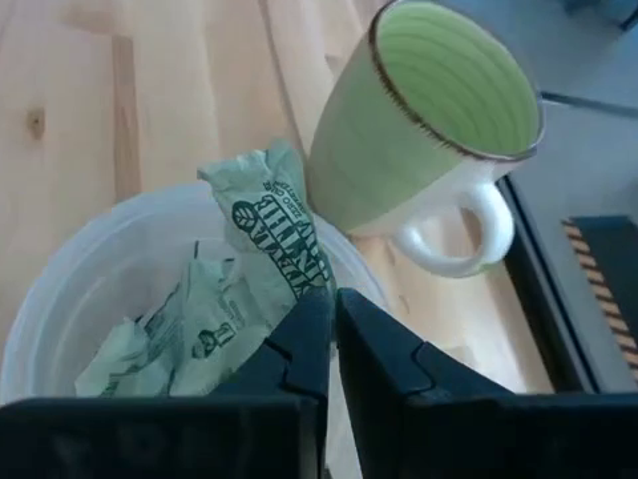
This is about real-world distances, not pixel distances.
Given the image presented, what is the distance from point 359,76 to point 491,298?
0.571 feet

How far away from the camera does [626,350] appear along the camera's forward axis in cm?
159.0

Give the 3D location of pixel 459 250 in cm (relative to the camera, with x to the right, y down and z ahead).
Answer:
(9.1, 0.7, 28.6)

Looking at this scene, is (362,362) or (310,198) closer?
(362,362)

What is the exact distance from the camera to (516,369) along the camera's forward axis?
26.3 cm

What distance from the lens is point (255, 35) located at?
0.30 meters

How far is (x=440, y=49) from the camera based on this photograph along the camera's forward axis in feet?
0.68

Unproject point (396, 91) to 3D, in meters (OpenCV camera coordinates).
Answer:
(0.029, -0.055, 0.161)

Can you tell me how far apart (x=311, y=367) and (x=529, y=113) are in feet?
0.58

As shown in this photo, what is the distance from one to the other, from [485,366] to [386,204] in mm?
124

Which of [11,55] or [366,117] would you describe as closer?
[366,117]

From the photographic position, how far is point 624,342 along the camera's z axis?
160.9cm

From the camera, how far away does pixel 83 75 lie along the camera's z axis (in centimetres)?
22.7

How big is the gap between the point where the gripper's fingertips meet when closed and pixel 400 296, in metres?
0.15

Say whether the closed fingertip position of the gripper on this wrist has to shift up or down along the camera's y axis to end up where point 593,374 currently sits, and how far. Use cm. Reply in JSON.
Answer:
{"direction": "down", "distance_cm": 6.1}

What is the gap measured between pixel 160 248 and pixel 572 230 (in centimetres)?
196.7

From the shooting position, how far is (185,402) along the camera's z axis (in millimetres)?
35

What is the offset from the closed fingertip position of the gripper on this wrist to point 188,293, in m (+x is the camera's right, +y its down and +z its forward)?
(-0.048, -0.001, 0.027)

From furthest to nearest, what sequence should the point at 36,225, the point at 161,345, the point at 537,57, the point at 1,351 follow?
the point at 537,57, the point at 36,225, the point at 1,351, the point at 161,345

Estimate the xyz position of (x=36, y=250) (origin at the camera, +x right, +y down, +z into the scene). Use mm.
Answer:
(-123, 5, 182)

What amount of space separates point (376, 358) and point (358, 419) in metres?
0.02

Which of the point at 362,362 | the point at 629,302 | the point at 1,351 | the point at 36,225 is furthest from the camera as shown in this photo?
the point at 629,302

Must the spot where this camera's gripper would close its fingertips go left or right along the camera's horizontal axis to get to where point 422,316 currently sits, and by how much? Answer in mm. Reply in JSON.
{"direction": "right", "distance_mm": 53}

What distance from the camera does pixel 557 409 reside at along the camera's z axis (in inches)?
1.44

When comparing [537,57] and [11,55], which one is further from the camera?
[537,57]

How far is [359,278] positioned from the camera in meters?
0.14

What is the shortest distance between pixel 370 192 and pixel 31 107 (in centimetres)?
17.3
